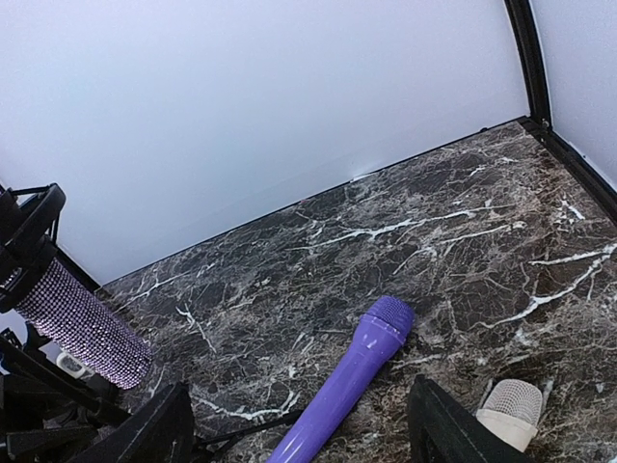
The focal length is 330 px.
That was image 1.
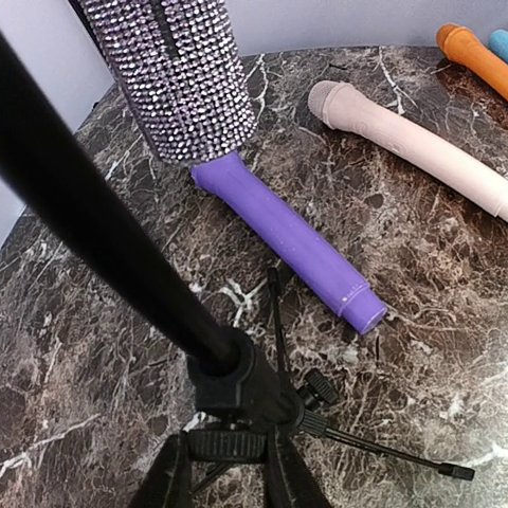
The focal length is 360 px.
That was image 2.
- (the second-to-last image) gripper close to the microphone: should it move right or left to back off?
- left
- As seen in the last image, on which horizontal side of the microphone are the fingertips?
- left
